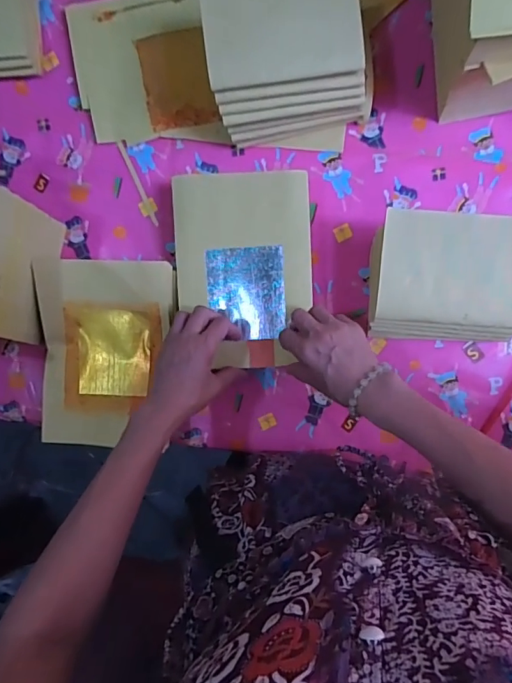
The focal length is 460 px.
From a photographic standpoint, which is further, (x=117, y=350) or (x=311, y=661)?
(x=117, y=350)

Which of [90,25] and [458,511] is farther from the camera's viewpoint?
[90,25]

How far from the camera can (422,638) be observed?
0.211 meters

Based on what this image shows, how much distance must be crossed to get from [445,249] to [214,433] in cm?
35.5

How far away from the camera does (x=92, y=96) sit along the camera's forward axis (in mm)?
615

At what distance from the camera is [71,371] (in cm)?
59.5

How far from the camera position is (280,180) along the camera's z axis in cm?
55.9

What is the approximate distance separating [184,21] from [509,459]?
615 millimetres

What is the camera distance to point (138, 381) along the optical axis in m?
0.585

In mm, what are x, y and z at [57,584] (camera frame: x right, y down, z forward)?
(-153, 188, 344)

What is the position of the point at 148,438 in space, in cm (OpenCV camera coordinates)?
(-10.3, 9.4, 43.9)

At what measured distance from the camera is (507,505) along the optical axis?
342 millimetres

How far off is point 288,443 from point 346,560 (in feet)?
1.021

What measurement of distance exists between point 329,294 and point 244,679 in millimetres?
463

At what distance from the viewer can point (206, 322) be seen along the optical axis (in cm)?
51.3

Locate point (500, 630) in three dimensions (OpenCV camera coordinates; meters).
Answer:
(0.123, 0.145, 0.208)

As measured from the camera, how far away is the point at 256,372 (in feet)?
1.951

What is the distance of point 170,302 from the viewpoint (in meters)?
0.570

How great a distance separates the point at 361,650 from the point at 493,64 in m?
0.523

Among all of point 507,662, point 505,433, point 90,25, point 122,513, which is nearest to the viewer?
point 507,662

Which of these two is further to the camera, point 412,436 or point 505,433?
point 505,433

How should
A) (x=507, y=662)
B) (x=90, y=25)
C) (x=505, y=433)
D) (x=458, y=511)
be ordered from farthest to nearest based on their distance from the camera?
1. (x=90, y=25)
2. (x=505, y=433)
3. (x=458, y=511)
4. (x=507, y=662)
